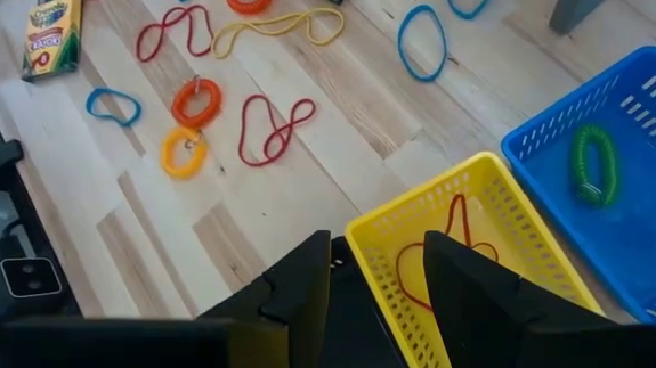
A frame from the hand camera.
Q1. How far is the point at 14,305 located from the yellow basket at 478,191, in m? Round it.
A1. Approx. 0.41 metres

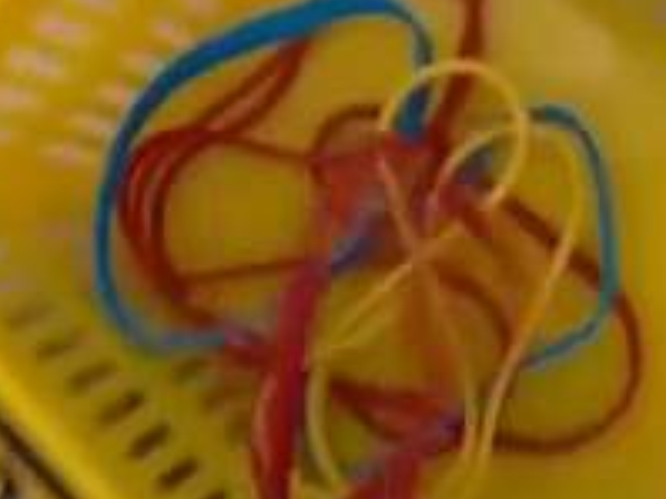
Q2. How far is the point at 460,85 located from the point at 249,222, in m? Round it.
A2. Approx. 0.04 metres

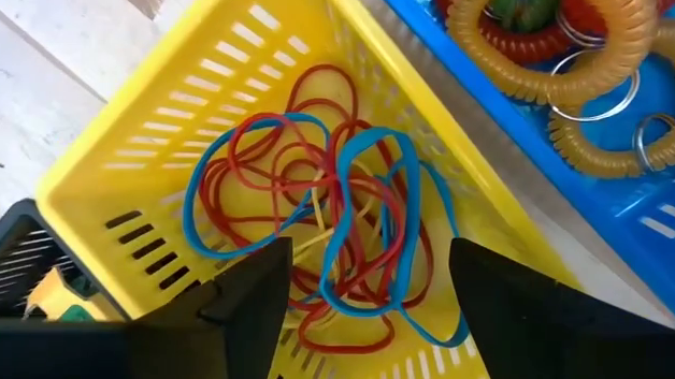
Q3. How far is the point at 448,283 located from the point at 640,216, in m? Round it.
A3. Approx. 0.07 metres

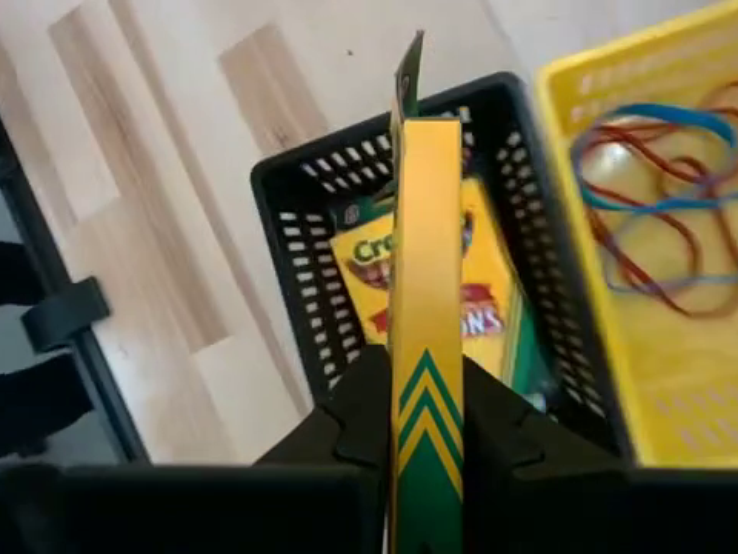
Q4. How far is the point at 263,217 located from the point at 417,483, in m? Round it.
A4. Approx. 0.16 metres

